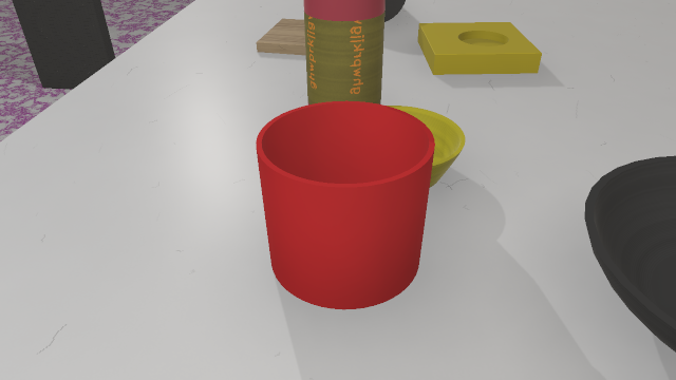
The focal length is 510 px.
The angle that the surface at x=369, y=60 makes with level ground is 90°.
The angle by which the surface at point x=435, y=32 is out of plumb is 90°.
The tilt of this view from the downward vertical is 56°.
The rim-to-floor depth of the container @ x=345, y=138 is 0.050 m.
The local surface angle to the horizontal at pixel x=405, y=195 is 89°.
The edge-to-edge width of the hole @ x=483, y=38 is 0.037 m.
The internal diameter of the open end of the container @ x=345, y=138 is 0.058 m.
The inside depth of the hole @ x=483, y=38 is 0.006 m.
